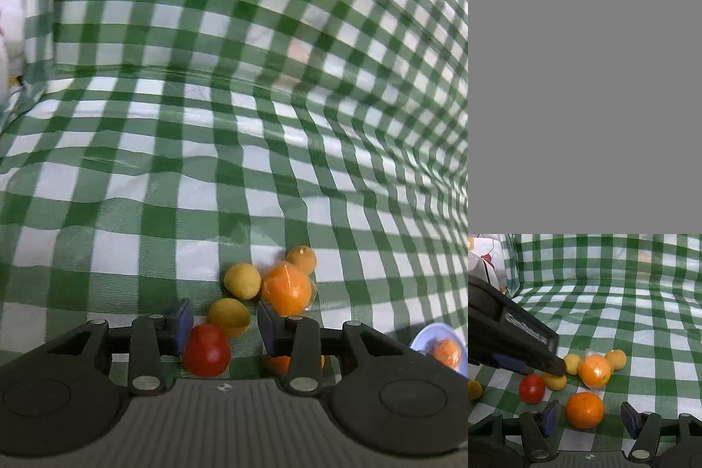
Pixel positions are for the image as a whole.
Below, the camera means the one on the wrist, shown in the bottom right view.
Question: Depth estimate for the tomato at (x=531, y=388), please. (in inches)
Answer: 6.9

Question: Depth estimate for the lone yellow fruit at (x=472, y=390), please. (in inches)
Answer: 7.0

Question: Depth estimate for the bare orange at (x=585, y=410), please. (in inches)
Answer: 6.1

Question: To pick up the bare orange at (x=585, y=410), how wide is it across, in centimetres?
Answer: 3.8

